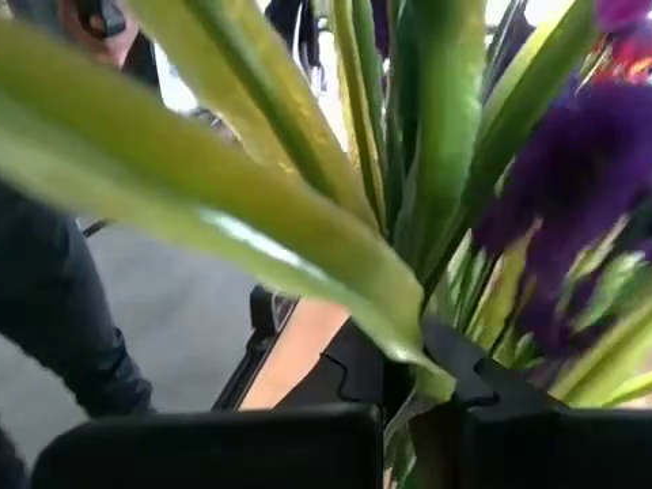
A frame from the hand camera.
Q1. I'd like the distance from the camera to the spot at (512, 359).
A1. approximately 126 millimeters

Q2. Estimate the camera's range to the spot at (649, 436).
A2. approximately 34 millimeters

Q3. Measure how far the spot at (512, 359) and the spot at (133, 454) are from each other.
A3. approximately 115 millimeters

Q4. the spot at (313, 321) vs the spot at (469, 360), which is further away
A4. the spot at (313, 321)

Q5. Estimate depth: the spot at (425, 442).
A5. approximately 78 millimeters

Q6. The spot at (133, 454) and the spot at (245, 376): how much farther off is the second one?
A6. approximately 390 millimeters

